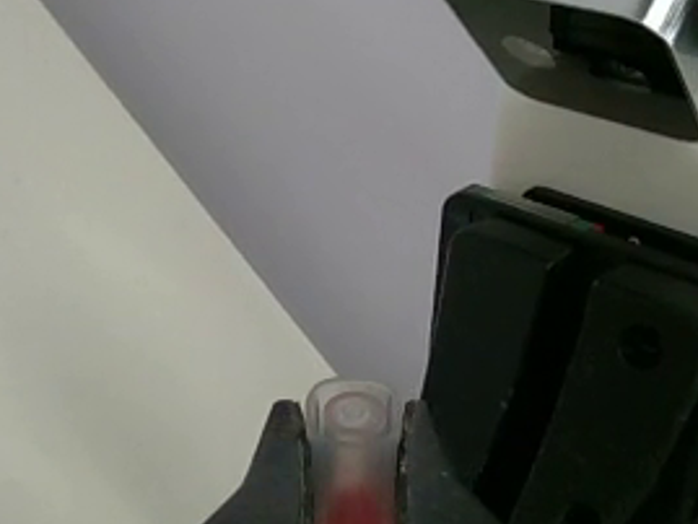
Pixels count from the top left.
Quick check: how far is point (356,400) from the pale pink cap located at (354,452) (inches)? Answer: roughly 0.3 inches
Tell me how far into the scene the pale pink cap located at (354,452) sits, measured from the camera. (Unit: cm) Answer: roughly 13.9 centimetres
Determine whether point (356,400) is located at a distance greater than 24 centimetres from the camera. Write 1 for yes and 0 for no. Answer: 0
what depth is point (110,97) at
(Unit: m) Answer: roughly 0.810 metres
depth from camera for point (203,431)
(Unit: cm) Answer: roughly 60.5 centimetres
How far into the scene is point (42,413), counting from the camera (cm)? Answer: roughly 51.5 centimetres
